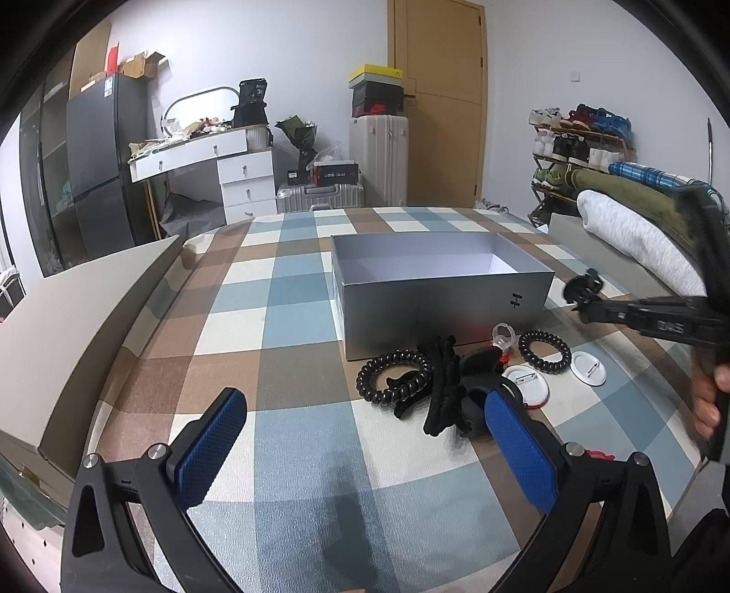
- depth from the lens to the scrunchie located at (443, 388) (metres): 0.149
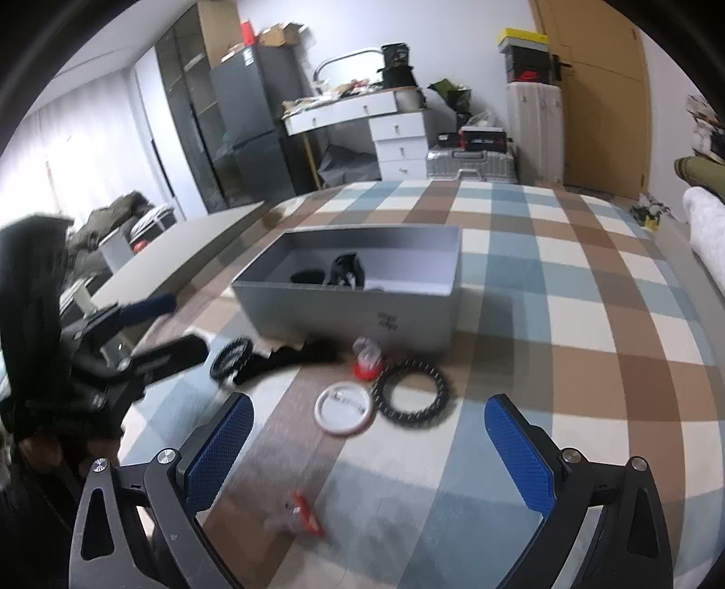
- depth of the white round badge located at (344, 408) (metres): 0.183
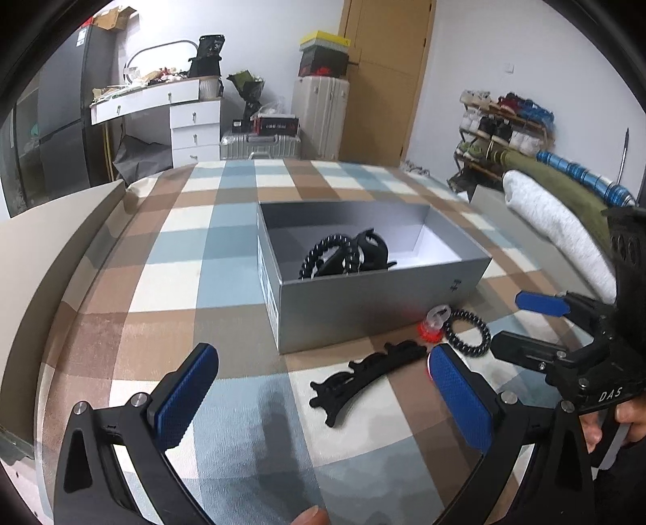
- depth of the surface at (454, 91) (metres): 1.418
